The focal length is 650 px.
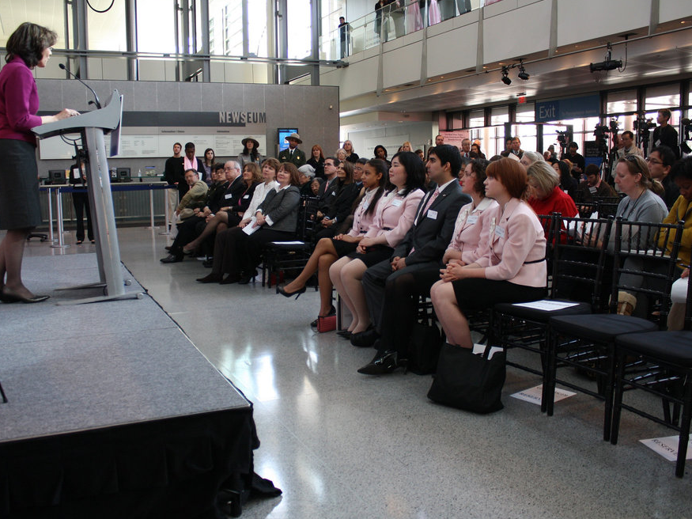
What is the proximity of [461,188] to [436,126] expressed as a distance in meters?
15.7

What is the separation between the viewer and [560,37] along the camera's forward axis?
10480 millimetres

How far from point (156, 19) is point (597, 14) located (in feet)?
30.8

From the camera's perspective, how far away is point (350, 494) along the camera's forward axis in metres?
2.12

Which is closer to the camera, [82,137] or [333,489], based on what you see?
[333,489]

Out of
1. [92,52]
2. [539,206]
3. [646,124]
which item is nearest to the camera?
[539,206]

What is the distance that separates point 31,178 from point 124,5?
1340 centimetres

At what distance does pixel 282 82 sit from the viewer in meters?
14.3

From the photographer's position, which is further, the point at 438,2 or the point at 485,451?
the point at 438,2

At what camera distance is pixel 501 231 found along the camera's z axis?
3151 millimetres

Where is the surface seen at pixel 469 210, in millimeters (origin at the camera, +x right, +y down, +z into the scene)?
(667, -267, 3533)

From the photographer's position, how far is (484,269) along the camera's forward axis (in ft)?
10.3

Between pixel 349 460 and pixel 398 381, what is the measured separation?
3.21ft

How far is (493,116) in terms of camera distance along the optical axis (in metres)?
17.3

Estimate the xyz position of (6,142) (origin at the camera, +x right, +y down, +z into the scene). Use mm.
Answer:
(-1614, -559, 3074)

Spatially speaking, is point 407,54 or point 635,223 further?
point 407,54

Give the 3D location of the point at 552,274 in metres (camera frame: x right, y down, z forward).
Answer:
(1.06, 0.08, 3.36)

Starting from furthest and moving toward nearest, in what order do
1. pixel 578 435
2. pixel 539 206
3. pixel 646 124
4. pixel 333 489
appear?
pixel 646 124 > pixel 539 206 > pixel 578 435 > pixel 333 489

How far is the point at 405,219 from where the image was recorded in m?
4.10

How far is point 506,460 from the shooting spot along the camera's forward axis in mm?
2385

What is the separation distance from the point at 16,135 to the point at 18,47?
410mm

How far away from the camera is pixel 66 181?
948 centimetres

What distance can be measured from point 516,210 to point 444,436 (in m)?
1.12
